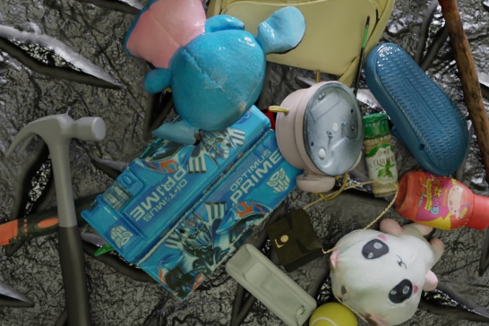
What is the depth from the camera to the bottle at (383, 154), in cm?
110.2
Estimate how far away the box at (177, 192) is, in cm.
101.8
